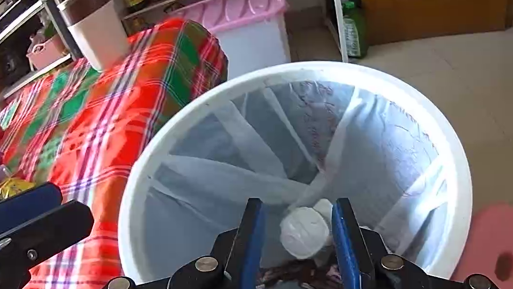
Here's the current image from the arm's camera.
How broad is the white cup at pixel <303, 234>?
0.046 m.

